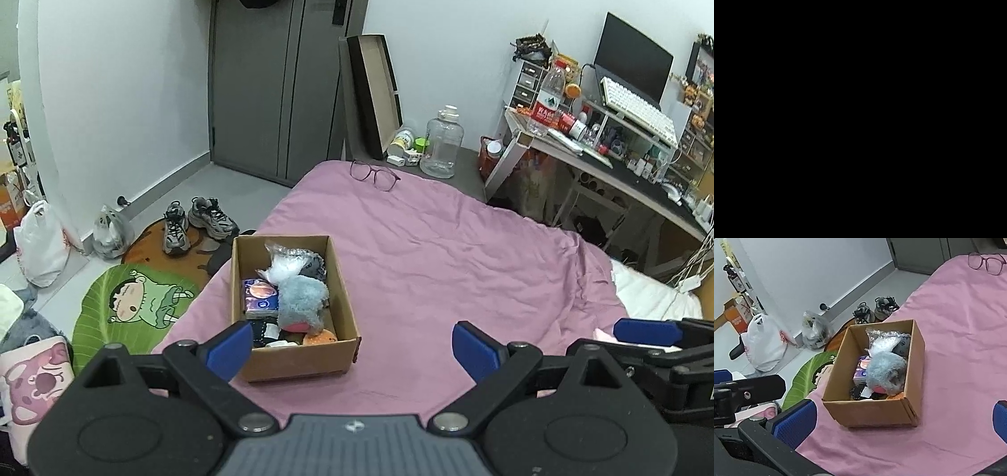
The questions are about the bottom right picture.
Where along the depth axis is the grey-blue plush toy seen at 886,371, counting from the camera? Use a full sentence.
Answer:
The grey-blue plush toy seen at 886,371 sits 0.499 m from the camera.
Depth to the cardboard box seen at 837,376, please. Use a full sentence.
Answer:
The photo places the cardboard box seen at 837,376 at a depth of 0.553 m.
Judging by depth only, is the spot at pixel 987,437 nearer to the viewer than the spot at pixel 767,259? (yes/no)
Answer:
yes
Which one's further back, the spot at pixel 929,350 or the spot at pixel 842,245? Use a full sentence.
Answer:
For the spot at pixel 929,350 versus the spot at pixel 842,245, the deeper object is the spot at pixel 842,245.
